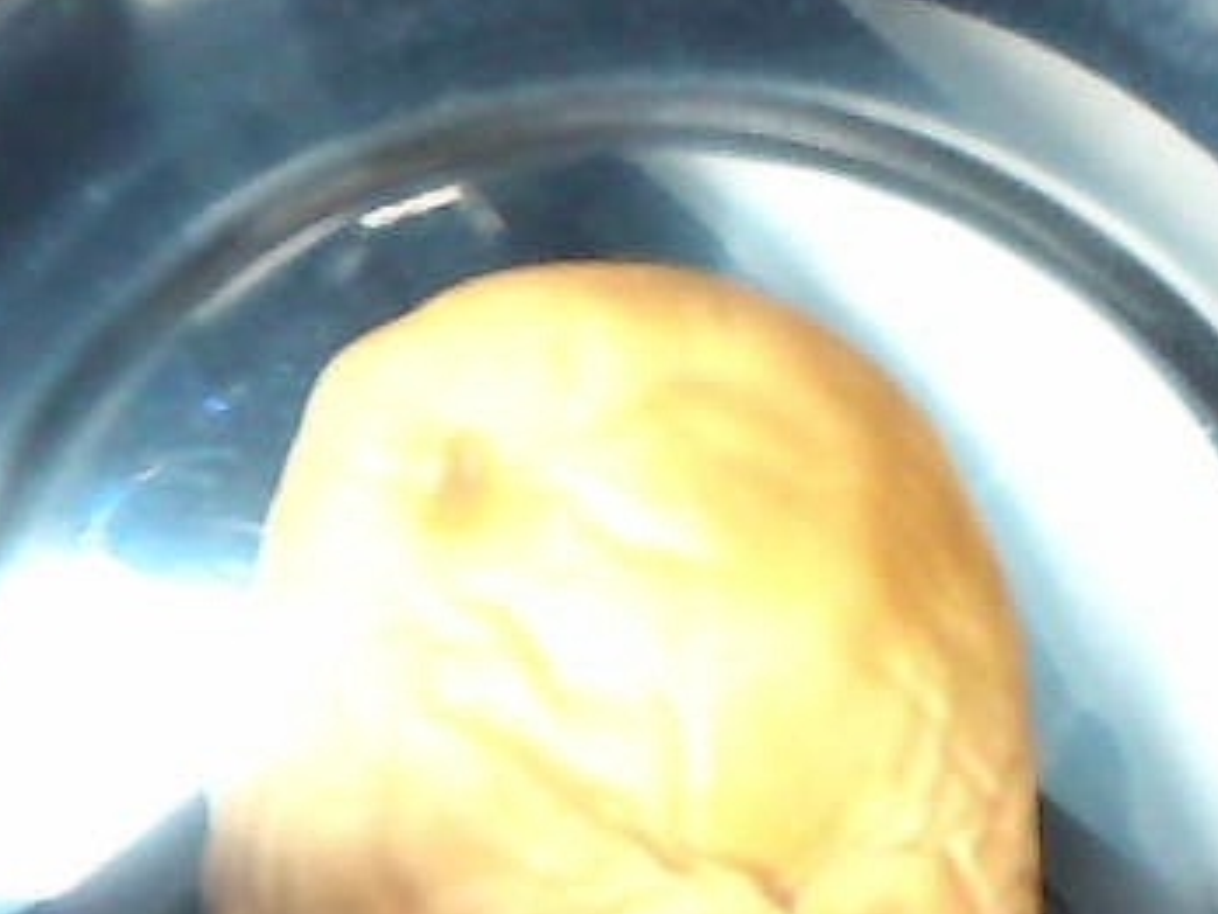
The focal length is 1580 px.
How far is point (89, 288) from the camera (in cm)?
13.8
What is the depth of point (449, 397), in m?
0.095
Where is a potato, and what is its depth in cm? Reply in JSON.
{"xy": [624, 901], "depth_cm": 7.7}
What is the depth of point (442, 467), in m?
0.092
